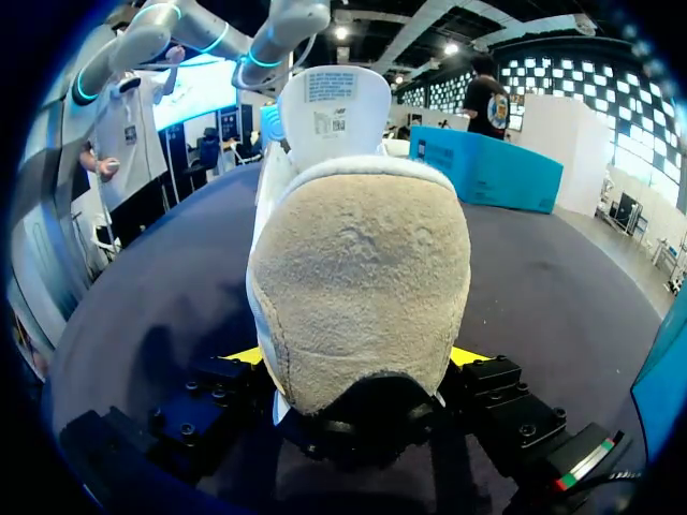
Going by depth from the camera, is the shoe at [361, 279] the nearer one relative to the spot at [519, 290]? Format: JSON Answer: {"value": true}
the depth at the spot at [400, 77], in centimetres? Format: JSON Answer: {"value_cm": 527.6}
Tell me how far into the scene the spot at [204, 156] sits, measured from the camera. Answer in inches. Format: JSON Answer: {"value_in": 88.7}
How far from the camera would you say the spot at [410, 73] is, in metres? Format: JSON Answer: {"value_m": 5.197}
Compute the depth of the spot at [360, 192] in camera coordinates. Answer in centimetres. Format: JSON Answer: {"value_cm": 5.3}
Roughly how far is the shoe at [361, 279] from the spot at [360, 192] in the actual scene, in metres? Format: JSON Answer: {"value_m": 0.022}
